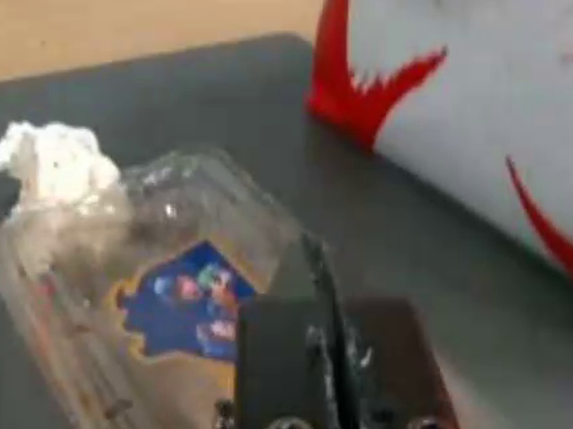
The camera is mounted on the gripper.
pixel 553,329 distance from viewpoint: 281 mm
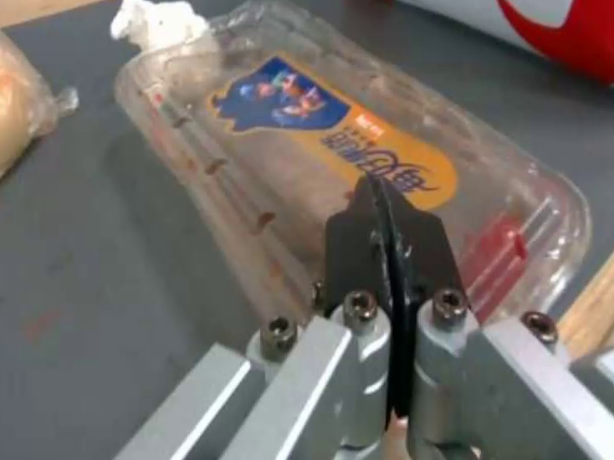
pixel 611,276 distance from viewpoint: 156 mm
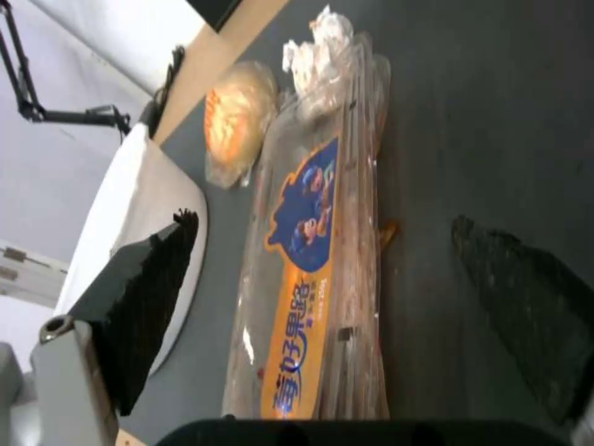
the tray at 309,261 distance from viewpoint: 156 mm
